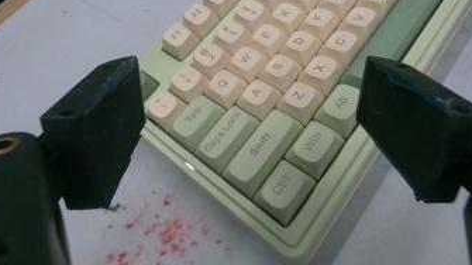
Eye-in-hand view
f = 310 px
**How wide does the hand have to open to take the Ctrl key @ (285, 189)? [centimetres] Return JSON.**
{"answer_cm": 1.6}

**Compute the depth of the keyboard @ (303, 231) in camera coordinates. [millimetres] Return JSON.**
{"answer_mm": 123}

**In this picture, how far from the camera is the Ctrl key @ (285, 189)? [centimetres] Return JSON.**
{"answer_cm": 12.6}

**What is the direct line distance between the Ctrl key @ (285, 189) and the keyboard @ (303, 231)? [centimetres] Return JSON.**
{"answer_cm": 1.8}

